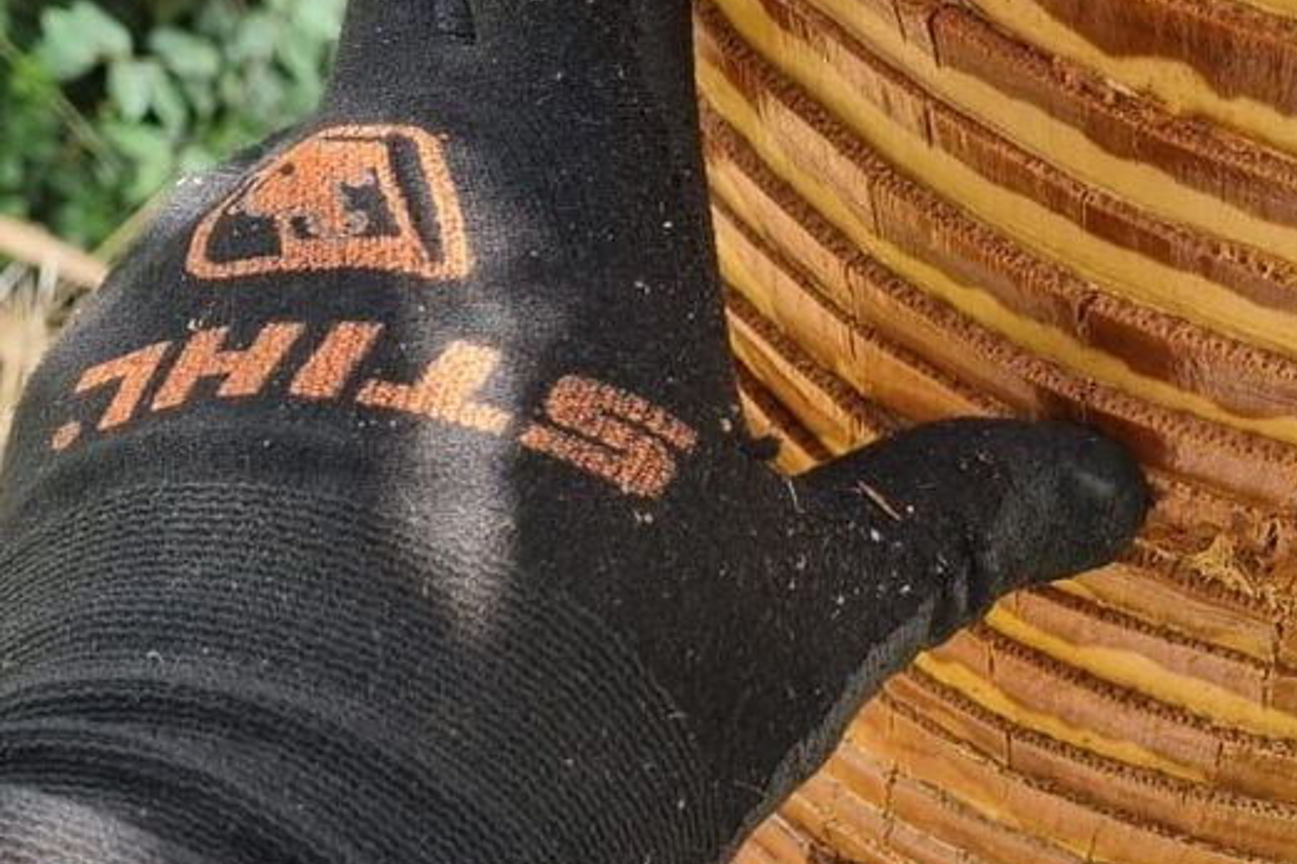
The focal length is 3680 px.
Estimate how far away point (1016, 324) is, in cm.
42.9
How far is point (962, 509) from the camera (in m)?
0.415
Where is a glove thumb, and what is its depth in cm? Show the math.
Pixel: (932, 554)
Edges: (777, 671), (1106, 434)
Size in the image = √((1106 − 777)² + (671 − 434)²) = 405 px
Real size ≈ 4.6 cm
Depth = focal length × real size / size in the image = 3680 × 4.6 / 405 = 41.8 cm
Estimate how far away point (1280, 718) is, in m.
0.452
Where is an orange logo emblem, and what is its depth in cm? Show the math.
Pixel: (339, 207)
Edges: (192, 235), (454, 192)
Size in the image = √((454 − 192)² + (235 − 192)²) = 266 px
Real size ≈ 3.1 cm
Depth = focal length × real size / size in the image = 3680 × 3.1 / 266 = 42.9 cm
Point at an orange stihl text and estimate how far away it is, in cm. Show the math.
Pixel: (374, 387)
Edges: (80, 372), (693, 429)
Size in the image = √((693 − 80)² + (429 − 372)²) = 616 px
Real size ≈ 7.0 cm
Depth = focal length × real size / size in the image = 3680 × 7.0 / 616 = 41.8 cm
